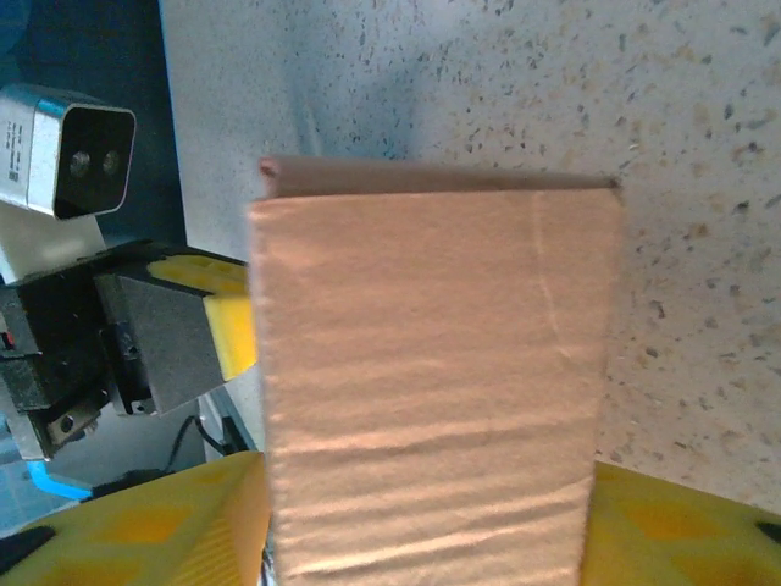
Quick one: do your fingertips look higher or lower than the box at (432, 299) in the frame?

lower

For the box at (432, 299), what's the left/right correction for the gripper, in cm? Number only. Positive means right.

+0.4

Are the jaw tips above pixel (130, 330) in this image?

no

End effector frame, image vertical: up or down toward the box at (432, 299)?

up

